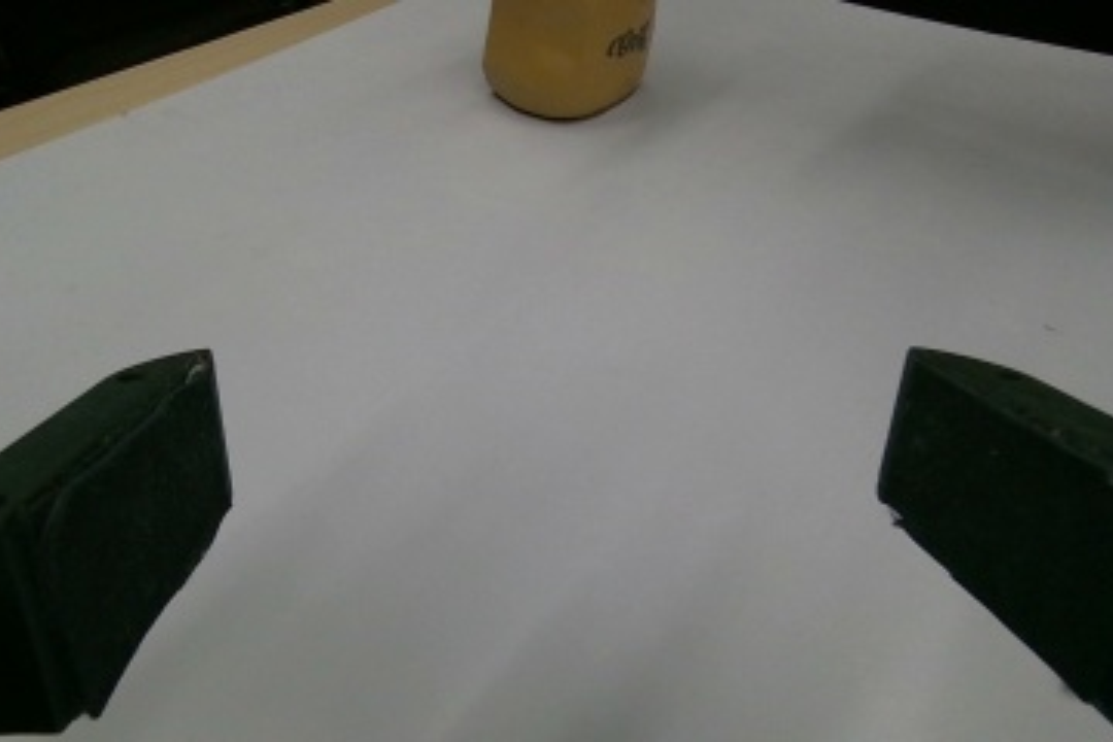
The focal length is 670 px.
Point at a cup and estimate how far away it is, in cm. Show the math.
Pixel: (570, 57)
Opposite edges: (483, 60), (644, 60)
Apparent span = 644 - 483 = 161 px
Actual span ≈ 7.6 cm
Depth = focal length * actual span / apparent span = 670 * 7.6 / 161 = 31.6 cm
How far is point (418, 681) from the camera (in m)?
0.143
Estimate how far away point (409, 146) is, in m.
0.302
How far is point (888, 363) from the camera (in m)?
0.213
